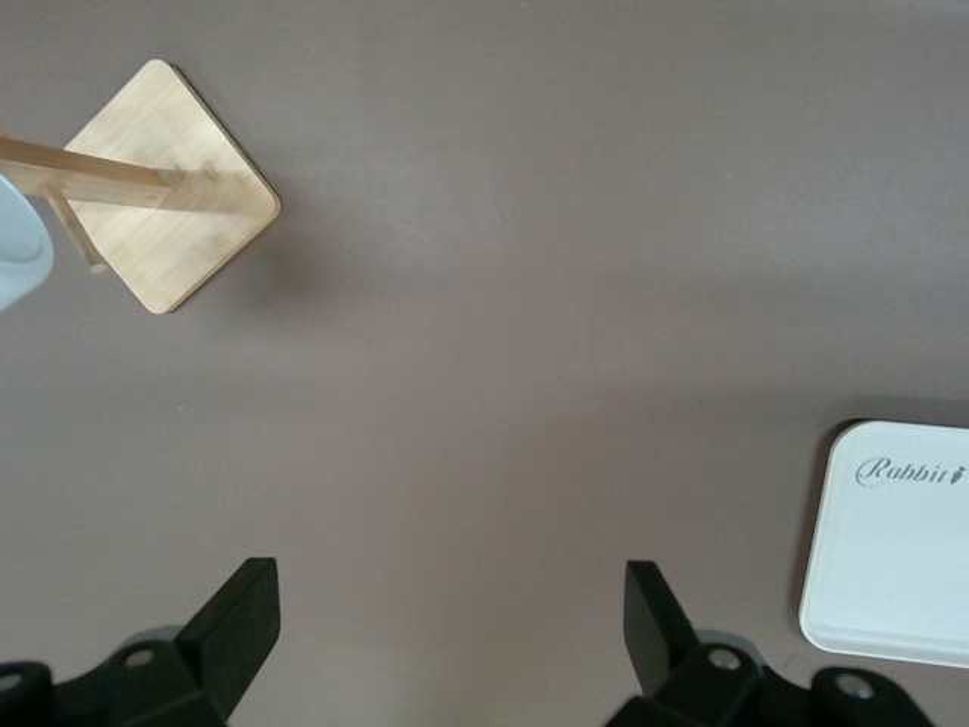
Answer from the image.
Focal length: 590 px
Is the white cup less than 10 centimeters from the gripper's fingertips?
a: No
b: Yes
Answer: a: No
